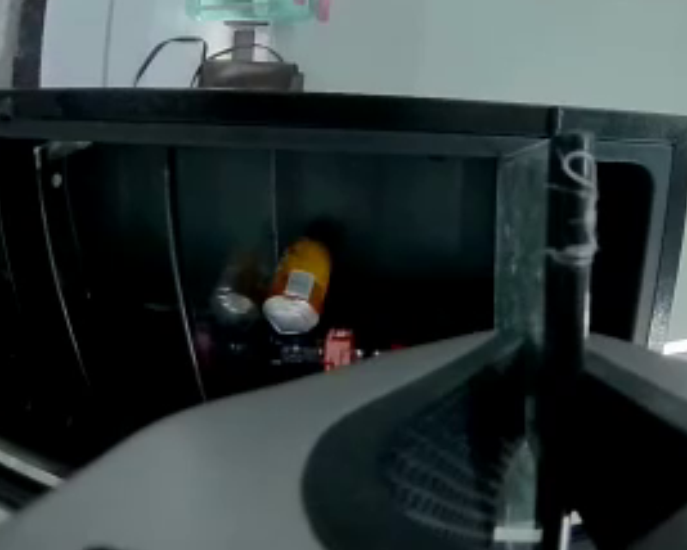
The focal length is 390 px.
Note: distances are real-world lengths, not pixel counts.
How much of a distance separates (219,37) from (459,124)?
766 millimetres

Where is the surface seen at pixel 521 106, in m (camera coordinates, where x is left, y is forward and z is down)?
(-0.100, 0.198, -0.098)

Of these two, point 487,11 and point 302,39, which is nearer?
point 487,11

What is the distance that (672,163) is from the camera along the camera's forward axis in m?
0.189

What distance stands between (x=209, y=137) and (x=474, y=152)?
0.162m

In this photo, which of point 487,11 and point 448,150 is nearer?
point 448,150

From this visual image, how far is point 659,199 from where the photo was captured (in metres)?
0.202

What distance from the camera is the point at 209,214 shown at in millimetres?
546

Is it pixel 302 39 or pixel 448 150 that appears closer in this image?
pixel 448 150

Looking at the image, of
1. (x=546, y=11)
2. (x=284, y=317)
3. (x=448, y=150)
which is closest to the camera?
(x=448, y=150)

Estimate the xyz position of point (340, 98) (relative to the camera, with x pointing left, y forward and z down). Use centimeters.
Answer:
(0.7, 21.6, -9.9)

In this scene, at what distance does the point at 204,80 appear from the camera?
76.0 centimetres

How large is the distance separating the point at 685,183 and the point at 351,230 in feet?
1.345

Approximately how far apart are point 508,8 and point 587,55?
0.210 meters

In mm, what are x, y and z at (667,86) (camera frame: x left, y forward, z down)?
(-712, 591, -403)

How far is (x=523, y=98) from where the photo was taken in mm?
689

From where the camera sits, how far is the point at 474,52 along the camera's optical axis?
673mm

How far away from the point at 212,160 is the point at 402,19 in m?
0.478

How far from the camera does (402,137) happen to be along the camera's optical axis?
218mm

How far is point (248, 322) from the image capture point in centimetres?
51.5

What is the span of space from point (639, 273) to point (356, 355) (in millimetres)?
351

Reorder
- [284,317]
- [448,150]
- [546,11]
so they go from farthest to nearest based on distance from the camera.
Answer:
1. [546,11]
2. [284,317]
3. [448,150]

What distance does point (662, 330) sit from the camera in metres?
0.244
